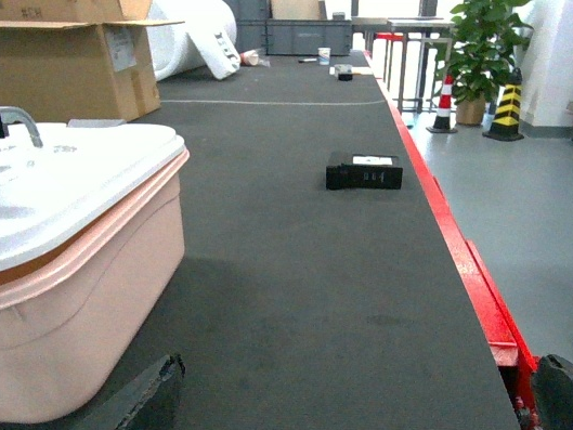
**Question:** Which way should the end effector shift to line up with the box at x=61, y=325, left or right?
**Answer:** In this image, the box at x=61, y=325 sits on the gripper's left.

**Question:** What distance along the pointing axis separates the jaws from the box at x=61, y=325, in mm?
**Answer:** To be level with the box at x=61, y=325, the gripper must still advance 155 mm.

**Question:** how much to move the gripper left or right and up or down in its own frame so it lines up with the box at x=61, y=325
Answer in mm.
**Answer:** The alignment correction needed for the box at x=61, y=325 in the tool frame is 185 mm to the left and 109 mm down.

